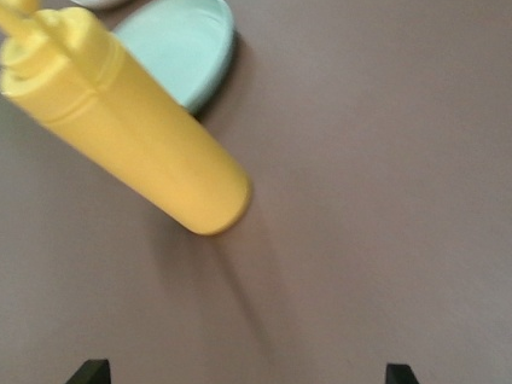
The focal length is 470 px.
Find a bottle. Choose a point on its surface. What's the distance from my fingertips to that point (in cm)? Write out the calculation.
Where the fingertips would meet: pixel (252, 373), depth ≈ 16.4 cm
Bottle: pixel (69, 74), depth ≈ 22.4 cm
Ahead = object depth − fingertip depth = 22.4 − 16.4 = 6.0 cm
Right of the fingertips ≈ -9.2 cm
Down from the fingertips ≈ -12.2 cm
Distance = √(ahead² + right² + down²) = √(6.0² + (-9.2)² + (-12.2)²) = 16.4 cm
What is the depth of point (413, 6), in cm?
37.0
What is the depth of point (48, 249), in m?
0.43
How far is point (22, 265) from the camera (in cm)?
43.7
